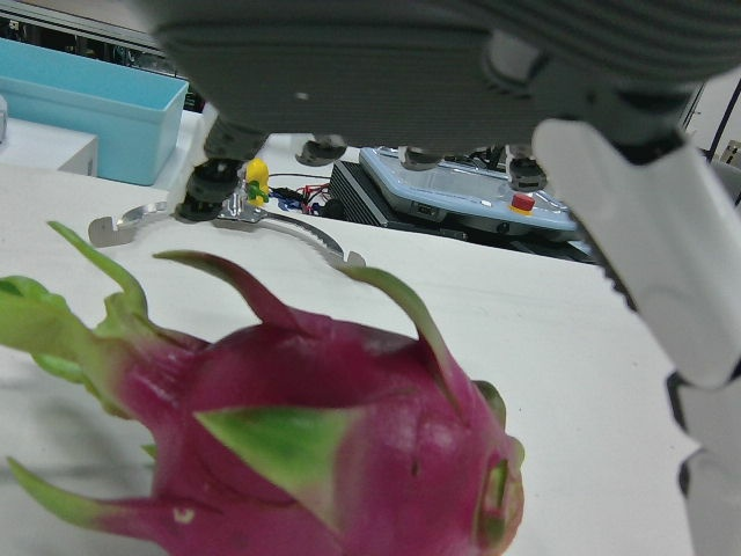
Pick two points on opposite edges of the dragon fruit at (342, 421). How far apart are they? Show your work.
Physical size ~ 16.5 cm
Edge pixels: (81, 384), (520, 447)
Size in the image = sqrt((520 - 81)**2 + (447 - 384)**2) = 443 px
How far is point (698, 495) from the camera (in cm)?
7.9
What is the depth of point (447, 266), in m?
0.51
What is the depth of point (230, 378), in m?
0.16
